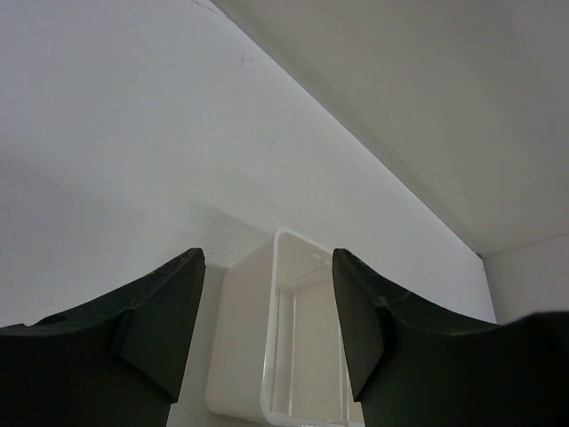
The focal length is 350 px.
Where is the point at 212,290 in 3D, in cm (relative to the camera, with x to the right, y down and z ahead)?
(-6.9, 6.7, 32.3)

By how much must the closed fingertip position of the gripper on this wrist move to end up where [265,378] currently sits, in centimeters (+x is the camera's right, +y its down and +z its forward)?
(-0.7, 8.5, 6.9)

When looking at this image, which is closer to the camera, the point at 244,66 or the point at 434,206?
the point at 244,66

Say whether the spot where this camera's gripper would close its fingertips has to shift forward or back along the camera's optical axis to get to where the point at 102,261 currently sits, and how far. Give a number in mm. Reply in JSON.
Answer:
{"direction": "forward", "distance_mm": 117}

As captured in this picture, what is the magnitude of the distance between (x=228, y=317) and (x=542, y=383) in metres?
0.28

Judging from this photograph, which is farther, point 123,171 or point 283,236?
point 123,171

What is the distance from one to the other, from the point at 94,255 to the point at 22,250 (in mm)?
45

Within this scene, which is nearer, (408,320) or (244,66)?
(408,320)

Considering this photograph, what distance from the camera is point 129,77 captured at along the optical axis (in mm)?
348

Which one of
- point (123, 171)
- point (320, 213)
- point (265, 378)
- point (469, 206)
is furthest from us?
point (469, 206)

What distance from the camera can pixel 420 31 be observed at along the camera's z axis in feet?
1.72

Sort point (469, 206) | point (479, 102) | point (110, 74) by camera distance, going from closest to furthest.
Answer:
point (110, 74) < point (479, 102) < point (469, 206)

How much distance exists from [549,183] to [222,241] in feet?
2.38

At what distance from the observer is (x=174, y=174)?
13.47 inches

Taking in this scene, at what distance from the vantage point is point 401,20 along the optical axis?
1.695 ft

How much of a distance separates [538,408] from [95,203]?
30.5cm

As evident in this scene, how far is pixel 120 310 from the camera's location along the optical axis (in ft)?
0.27

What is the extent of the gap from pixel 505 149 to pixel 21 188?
29.83 inches

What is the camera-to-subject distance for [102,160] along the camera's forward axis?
0.30m

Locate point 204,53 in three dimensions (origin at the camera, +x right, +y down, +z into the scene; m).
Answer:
(-0.105, -0.211, 0.443)

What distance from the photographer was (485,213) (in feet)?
2.72

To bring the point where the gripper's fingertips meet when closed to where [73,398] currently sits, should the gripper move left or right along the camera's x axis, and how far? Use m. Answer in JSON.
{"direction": "left", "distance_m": 0.031}

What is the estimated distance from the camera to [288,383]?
0.34 metres

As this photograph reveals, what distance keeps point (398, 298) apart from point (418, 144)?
0.67m

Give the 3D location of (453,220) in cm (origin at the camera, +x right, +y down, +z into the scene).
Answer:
(41.2, 0.4, 85.1)

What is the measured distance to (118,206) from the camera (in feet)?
0.96

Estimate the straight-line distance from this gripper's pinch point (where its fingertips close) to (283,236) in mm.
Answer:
137
